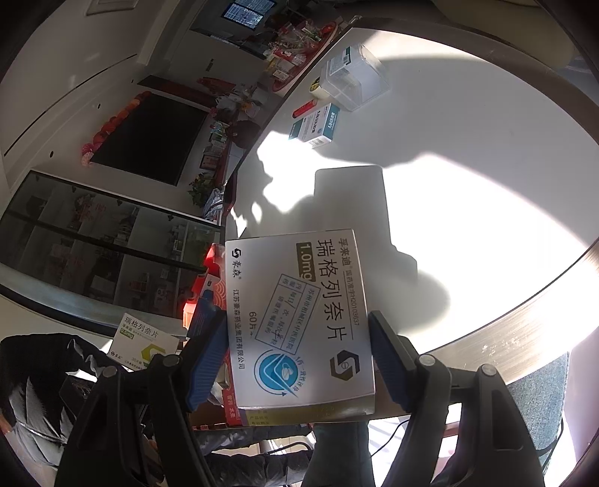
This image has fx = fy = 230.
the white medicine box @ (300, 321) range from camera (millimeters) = 107
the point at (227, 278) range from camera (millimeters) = 116
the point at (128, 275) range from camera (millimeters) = 1294
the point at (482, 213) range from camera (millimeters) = 136
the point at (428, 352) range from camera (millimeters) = 148
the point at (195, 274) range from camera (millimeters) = 1641
